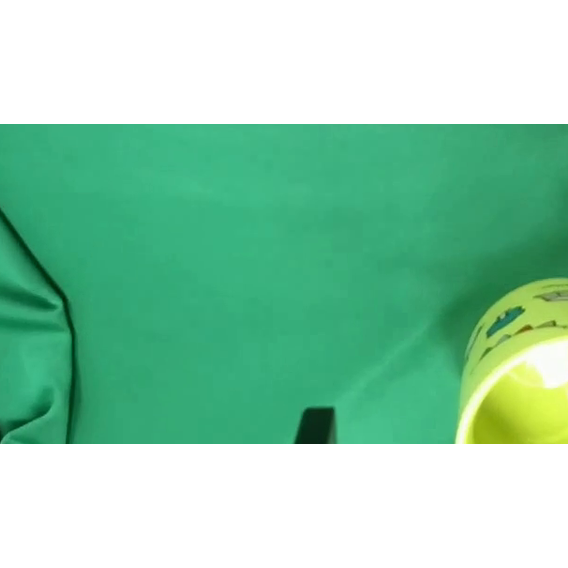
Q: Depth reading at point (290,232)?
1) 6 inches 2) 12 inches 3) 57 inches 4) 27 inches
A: 2) 12 inches
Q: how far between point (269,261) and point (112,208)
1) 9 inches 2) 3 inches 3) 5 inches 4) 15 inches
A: 2) 3 inches
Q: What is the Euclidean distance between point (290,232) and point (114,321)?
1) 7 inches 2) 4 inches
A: 2) 4 inches
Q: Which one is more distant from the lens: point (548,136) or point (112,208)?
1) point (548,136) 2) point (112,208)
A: 2) point (112,208)
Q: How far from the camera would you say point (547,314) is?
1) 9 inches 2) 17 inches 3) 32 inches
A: 1) 9 inches
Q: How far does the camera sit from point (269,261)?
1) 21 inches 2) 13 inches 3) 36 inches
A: 2) 13 inches
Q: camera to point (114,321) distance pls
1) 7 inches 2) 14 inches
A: 2) 14 inches
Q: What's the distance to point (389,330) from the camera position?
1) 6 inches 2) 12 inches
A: 2) 12 inches
